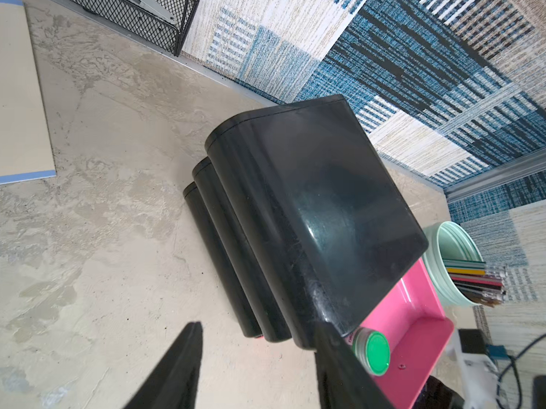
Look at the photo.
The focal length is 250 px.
Query: Which of point (260, 355) and point (458, 99) is at the greater distance from the camera?
Result: point (458, 99)
Query: Which of point (262, 221) and point (131, 100) is at the greater distance from the camera?
Result: point (131, 100)
Query: Which of point (466, 144) and point (22, 173) is at the greater distance from the camera?
Result: point (466, 144)
Query: the depth at point (259, 288) in meters? Just the number.
Result: 0.249
Query: Length of the straight line joining point (262, 221) and point (260, 355) in meters? Just the number.
Result: 0.211
Query: How far apart are point (458, 99) and point (466, 144) in real space, point to point in meters? Just the number.
Result: 0.147
